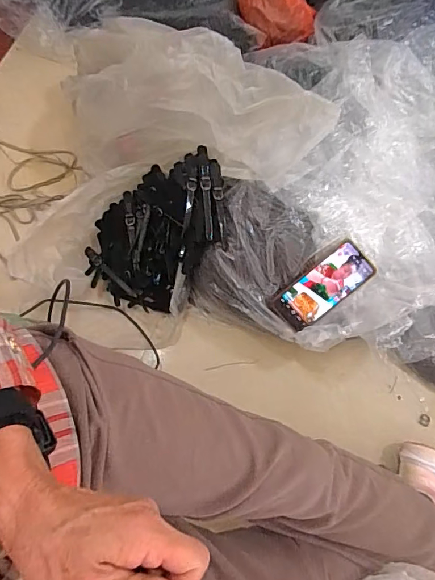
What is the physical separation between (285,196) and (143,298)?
0.327 m

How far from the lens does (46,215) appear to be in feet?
2.367

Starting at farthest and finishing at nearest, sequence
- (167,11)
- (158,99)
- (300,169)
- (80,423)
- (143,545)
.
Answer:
(167,11) > (300,169) > (158,99) > (80,423) > (143,545)

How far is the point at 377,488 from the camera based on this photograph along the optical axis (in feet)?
1.850

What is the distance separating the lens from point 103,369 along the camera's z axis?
47.0cm

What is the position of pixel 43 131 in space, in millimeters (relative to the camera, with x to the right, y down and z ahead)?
(-379, -345, 925)

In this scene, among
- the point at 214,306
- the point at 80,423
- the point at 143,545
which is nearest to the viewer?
the point at 143,545

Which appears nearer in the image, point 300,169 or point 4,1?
point 300,169

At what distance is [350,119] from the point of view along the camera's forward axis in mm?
704

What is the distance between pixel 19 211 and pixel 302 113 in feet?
1.972

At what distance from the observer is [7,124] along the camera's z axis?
94.7 centimetres

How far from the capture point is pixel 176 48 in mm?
642

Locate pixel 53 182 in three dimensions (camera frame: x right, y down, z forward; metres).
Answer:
(-0.349, -0.229, 0.903)

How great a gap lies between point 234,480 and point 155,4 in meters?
0.992

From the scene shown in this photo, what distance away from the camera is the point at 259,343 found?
81.7 centimetres

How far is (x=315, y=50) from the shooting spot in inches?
33.14

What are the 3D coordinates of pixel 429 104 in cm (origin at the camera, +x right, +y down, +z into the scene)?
(40.1, -35.2, 80.4)

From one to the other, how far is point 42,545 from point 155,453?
0.750ft

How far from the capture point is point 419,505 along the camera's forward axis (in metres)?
0.617

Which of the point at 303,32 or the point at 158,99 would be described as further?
the point at 303,32

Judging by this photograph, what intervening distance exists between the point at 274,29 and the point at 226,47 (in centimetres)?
31.9

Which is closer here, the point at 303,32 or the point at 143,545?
the point at 143,545

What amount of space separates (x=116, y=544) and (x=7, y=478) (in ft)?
0.245
